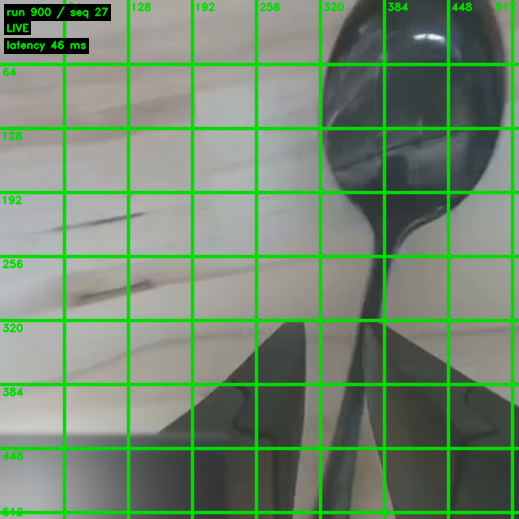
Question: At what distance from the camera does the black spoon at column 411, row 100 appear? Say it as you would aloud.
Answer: Eleven centimetres.

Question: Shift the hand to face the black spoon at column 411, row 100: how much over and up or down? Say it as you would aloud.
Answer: Two centimetres to the right, five centimetres up.

